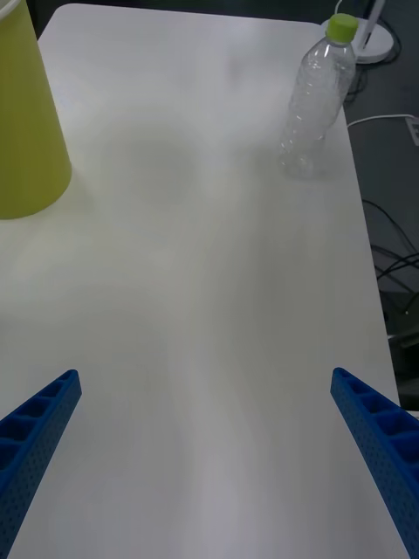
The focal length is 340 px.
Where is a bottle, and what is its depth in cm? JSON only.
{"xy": [317, 106], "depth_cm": 42.0}
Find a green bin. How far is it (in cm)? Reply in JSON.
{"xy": [21, 123], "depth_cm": 37.0}
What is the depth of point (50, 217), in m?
0.47
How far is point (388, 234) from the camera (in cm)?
145.7
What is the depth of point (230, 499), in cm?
32.2
